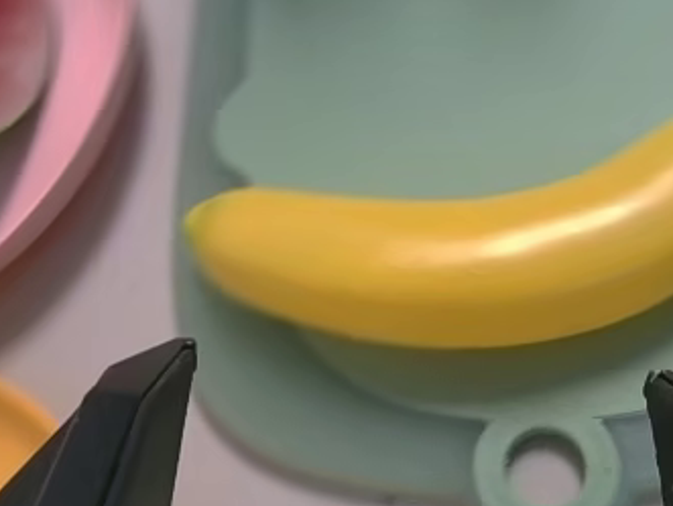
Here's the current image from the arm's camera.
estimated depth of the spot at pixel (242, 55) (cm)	28.7
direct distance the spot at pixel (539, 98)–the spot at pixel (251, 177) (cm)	9.3
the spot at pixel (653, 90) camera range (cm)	23.4
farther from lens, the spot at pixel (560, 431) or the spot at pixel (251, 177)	spot at pixel (251, 177)
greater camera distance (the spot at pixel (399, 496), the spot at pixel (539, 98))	spot at pixel (539, 98)
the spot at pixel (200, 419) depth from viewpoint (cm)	23.6
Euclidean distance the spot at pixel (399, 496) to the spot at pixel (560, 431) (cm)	4.6
